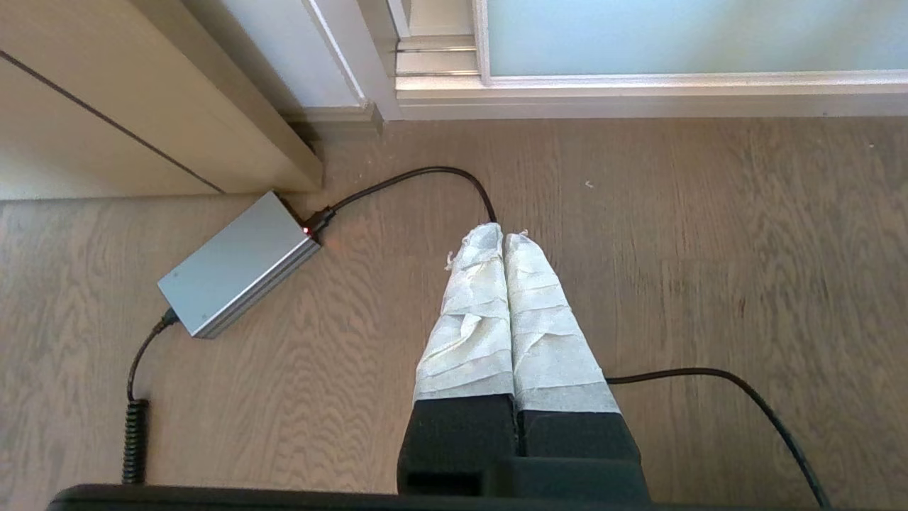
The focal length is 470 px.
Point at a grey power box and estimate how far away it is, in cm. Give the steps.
Location: (263, 245)
Edge pixels: (178, 315), (296, 219)
Size in pixels = sqrt((296 - 178)**2 + (315 - 219)**2) = 152 px
Physical size ~ 21.7 cm
Depth = focal length * physical size / size in pixels = 470 * 21.7 / 152 = 67.1 cm
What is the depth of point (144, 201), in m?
0.771
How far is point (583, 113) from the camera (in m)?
0.731
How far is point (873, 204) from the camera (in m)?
0.672
